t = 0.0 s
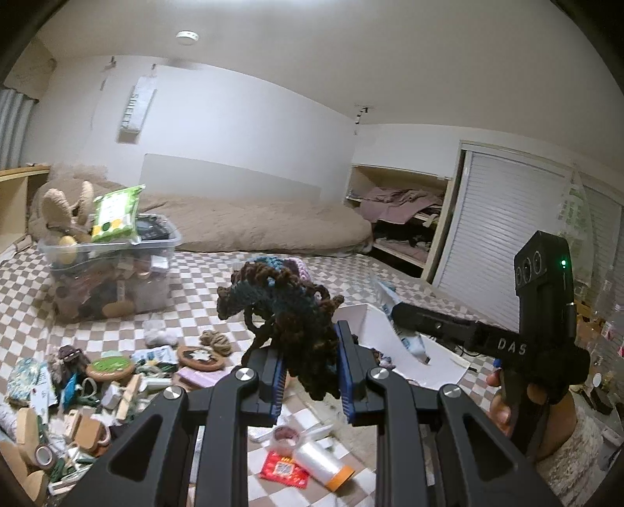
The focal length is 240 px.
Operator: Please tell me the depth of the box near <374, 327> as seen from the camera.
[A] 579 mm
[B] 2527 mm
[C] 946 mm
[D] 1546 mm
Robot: A
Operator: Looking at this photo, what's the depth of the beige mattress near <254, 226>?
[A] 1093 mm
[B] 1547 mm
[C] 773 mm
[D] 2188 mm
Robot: A
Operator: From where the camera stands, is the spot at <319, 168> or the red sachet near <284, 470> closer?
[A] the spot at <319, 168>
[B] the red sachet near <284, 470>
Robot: B
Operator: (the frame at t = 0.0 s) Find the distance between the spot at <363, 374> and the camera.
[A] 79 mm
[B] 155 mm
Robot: A
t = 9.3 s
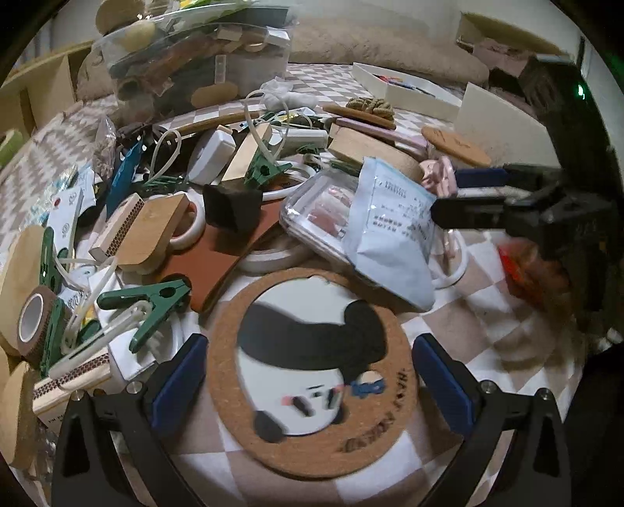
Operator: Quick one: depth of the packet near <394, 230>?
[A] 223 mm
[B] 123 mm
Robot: B
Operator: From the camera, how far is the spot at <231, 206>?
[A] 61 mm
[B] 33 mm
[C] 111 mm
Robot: C
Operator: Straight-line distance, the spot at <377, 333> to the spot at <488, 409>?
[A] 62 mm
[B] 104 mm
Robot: A
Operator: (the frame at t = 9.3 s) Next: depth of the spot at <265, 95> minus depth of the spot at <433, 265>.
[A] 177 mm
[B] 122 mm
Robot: B
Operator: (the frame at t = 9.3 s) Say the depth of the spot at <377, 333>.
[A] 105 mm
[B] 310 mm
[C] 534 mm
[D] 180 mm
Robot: A
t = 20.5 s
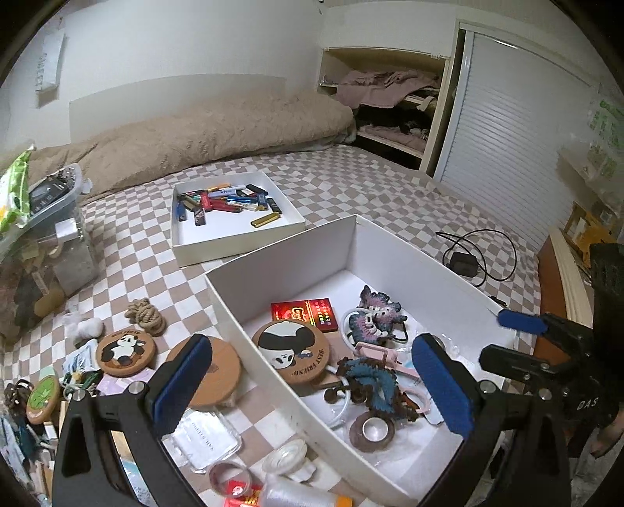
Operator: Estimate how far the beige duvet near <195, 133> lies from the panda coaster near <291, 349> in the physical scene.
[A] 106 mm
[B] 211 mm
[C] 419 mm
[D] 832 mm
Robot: D
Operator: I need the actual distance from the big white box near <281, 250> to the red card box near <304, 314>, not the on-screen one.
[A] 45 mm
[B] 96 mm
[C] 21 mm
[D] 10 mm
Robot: B
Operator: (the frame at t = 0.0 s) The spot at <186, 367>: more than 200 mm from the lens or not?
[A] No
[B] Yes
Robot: B
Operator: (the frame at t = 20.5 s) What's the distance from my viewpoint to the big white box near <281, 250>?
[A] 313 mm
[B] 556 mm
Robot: A
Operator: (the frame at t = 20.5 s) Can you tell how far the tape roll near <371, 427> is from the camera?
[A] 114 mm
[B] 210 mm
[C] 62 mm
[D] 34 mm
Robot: B
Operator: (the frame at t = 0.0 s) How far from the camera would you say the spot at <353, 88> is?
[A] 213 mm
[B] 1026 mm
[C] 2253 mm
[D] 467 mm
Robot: B
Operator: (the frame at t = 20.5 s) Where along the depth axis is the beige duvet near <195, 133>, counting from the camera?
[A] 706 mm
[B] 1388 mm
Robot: A
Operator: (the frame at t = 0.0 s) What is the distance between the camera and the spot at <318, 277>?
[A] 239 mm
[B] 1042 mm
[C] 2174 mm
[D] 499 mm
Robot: B
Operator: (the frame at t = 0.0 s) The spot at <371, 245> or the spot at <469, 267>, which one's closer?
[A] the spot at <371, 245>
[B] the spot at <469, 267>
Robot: B
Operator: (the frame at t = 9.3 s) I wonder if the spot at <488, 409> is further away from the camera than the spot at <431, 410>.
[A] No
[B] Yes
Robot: A
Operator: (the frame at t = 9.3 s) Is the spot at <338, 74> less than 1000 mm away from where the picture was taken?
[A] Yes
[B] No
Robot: A
